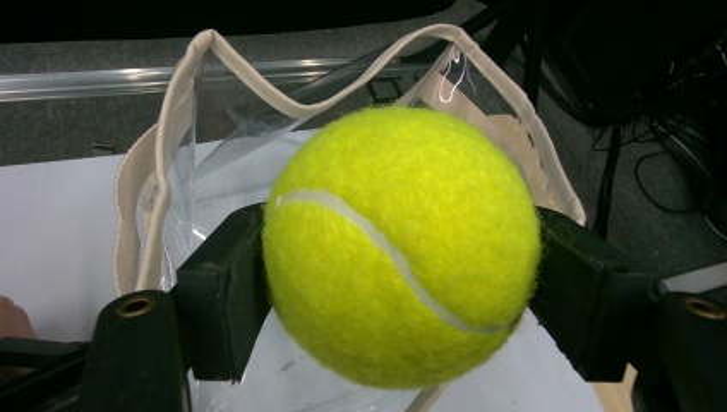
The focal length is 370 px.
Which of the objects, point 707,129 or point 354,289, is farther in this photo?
point 707,129

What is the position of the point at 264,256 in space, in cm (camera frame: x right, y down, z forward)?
(-2.2, 1.1, 8.2)

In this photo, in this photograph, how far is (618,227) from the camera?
1.269 m

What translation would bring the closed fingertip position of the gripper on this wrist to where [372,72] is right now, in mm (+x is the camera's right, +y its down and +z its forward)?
(-3, -88, 117)

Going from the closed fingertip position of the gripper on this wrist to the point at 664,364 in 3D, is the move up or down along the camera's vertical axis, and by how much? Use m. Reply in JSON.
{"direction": "down", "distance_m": 0.020}

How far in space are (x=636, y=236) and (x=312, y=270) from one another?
5.026 ft

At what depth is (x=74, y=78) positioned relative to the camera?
1.097 metres

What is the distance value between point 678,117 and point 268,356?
1901 mm

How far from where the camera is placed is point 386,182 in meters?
0.068

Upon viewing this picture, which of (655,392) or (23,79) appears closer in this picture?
(655,392)

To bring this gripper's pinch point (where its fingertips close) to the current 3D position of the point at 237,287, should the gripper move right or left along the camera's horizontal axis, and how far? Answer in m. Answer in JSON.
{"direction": "left", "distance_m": 0.033}

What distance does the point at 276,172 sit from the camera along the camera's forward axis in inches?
14.82

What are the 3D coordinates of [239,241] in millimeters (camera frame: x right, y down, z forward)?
(-25, 7, 76)

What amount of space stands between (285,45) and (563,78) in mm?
1069

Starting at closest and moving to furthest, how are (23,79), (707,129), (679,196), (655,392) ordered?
(655,392) < (23,79) < (679,196) < (707,129)

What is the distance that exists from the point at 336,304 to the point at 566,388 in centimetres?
37.7

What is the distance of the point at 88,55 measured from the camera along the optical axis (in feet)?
3.732

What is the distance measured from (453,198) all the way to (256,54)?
1.286m

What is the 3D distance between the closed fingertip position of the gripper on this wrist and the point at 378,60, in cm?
16.1

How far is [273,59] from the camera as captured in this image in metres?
1.208

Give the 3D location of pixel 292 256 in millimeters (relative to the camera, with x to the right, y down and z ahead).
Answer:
(-14, 10, 73)

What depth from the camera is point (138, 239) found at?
0.583ft

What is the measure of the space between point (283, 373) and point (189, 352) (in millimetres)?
265

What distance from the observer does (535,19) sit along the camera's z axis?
1222mm

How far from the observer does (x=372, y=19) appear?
1244mm

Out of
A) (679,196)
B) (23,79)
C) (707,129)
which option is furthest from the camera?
(707,129)
